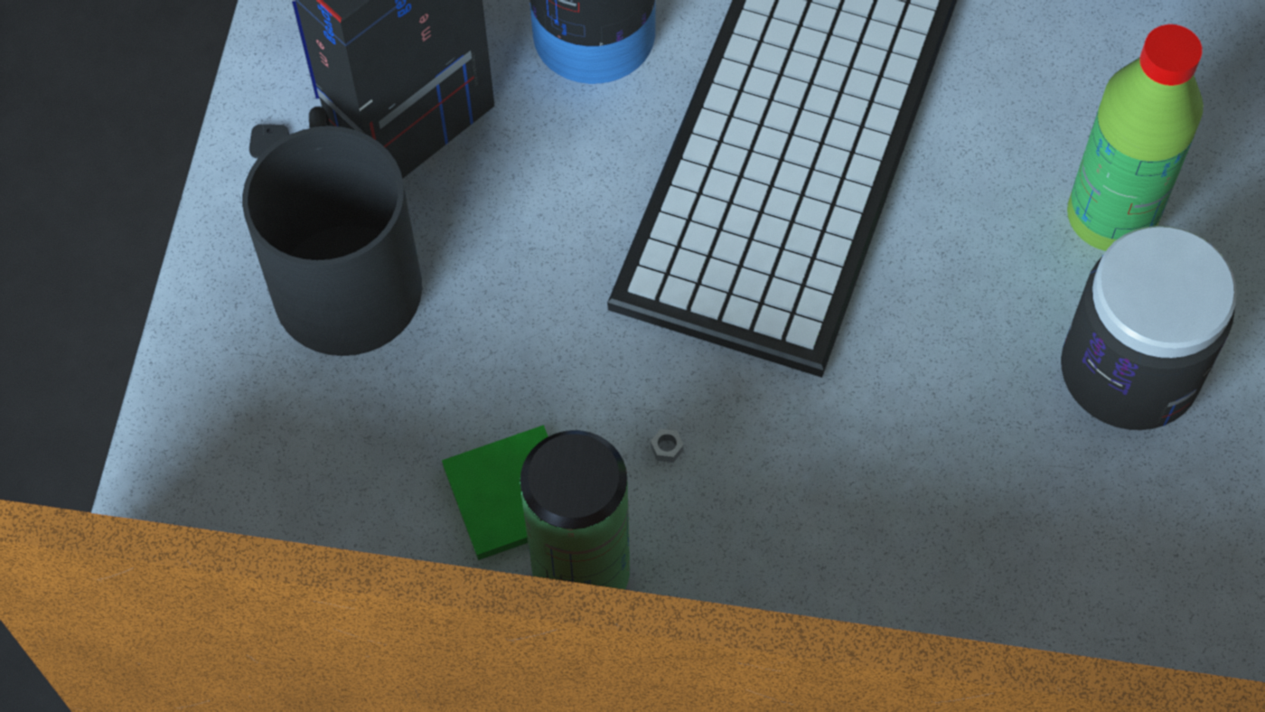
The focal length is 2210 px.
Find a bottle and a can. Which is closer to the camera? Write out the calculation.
Bottle: pixel (1138, 139), depth ~ 119.0 cm
Can: pixel (576, 510), depth ~ 108.1 cm
Compare the depths: 108.1 < 119.0
Closer: can
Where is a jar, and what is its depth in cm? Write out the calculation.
Location: (1148, 327)
Endpoints: (1113, 426), (1186, 230)
Size in the image = sqrt((1186 - 1113)**2 + (426 - 230)**2) = 209 px
Physical size ~ 12.0 cm
Depth = focal length * physical size / size in the image = 2210 * 12.0 / 209 = 126.9 cm
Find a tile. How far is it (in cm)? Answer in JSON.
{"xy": [492, 491], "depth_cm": 122.1}
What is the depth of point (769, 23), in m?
1.353
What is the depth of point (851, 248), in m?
1.282
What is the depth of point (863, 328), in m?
1.275
